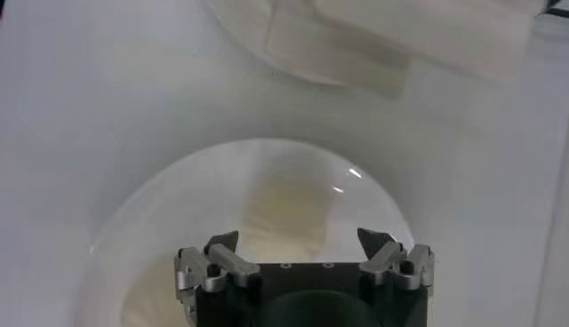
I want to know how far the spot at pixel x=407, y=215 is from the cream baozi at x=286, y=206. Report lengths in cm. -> About 13.6 centimetres
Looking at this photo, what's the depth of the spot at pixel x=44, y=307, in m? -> About 0.241 metres
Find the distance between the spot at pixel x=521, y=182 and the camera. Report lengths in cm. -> About 34.2 centimetres
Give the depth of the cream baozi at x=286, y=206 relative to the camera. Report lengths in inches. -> About 10.7 inches
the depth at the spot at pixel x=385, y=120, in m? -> About 0.304 metres
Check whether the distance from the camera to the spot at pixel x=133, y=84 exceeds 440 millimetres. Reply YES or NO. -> NO
